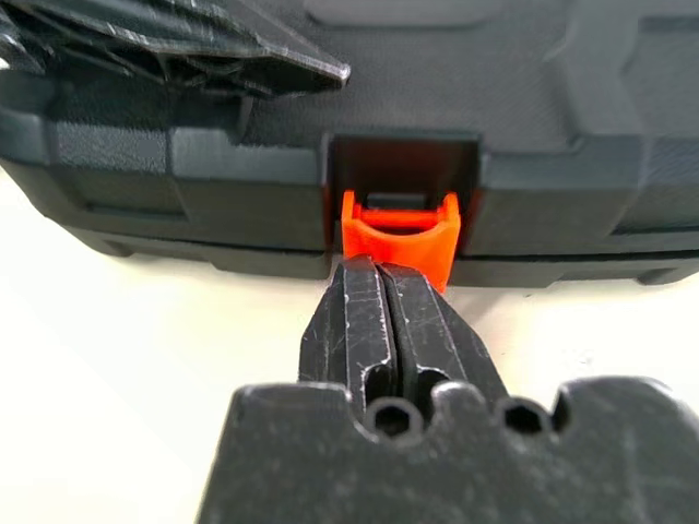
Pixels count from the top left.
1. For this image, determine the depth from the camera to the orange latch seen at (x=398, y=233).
3.9 in
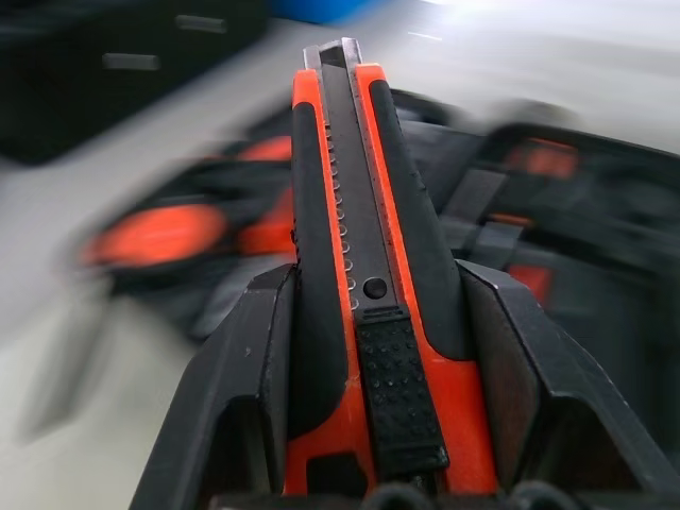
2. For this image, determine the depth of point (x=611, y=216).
8.6 in
